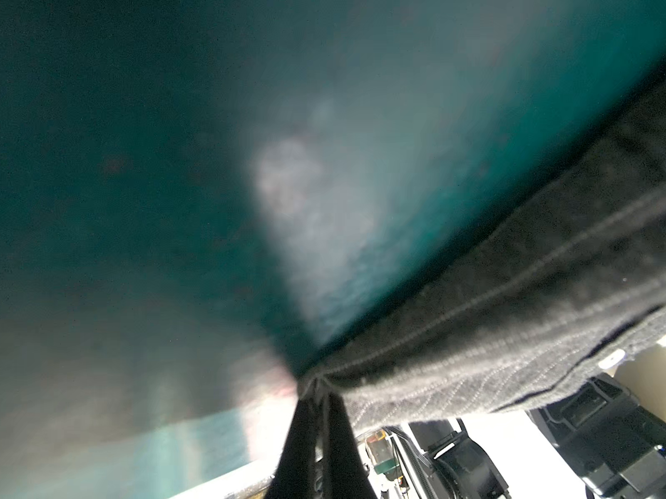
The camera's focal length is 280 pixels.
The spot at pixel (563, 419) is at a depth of 236 mm.
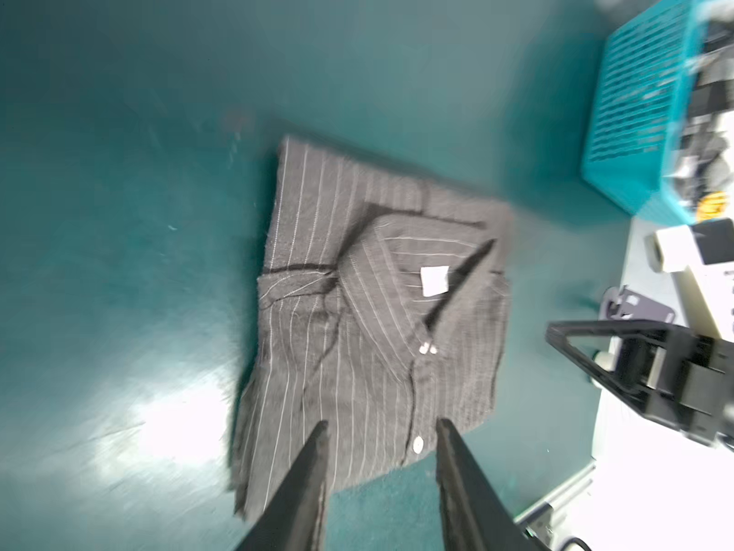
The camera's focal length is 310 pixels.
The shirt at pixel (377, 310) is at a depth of 227 mm.
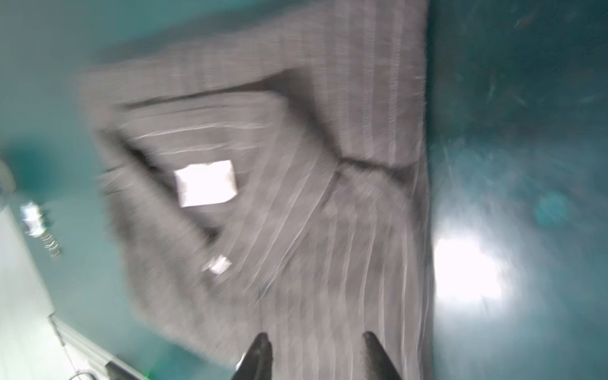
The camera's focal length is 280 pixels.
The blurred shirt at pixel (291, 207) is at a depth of 161 mm.
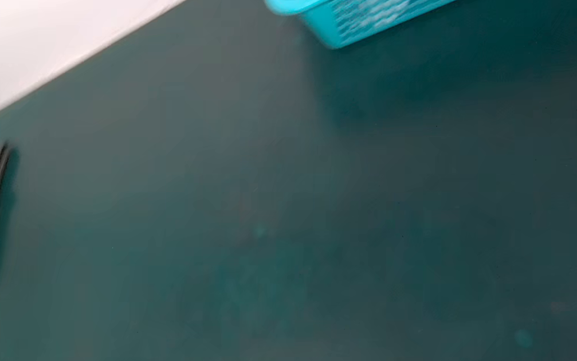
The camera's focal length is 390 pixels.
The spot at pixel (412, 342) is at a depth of 317 mm.
